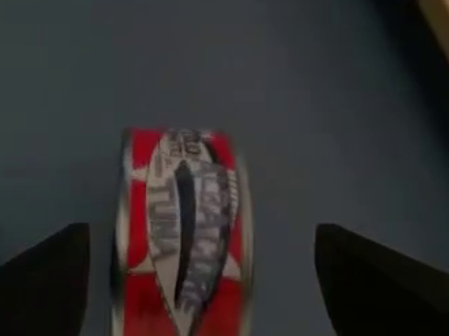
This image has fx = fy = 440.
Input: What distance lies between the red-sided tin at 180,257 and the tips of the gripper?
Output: 0.7 cm.
